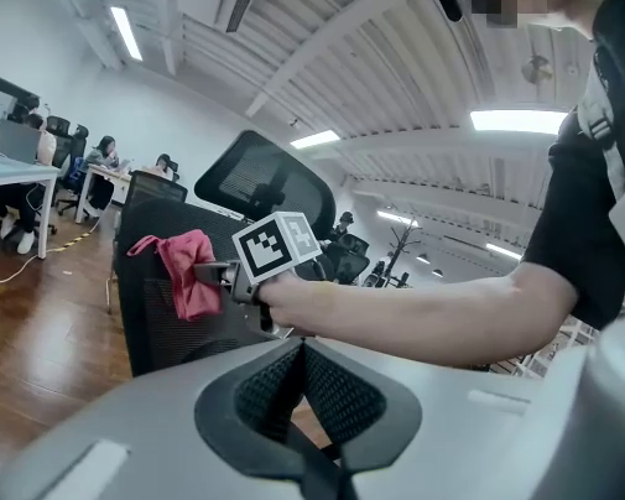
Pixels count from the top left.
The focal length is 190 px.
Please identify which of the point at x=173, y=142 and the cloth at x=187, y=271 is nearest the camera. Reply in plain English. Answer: the cloth at x=187, y=271
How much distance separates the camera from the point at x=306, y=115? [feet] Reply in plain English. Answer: 9.3 ft, roughly.
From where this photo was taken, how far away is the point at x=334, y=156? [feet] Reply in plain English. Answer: Roughly 11.1 ft.
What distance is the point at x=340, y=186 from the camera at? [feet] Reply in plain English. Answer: Approximately 14.3 ft.
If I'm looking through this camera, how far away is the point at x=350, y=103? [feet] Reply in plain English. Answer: The point at x=350, y=103 sits about 7.0 ft away.
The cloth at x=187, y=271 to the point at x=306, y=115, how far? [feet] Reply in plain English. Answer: approx 11.5 ft
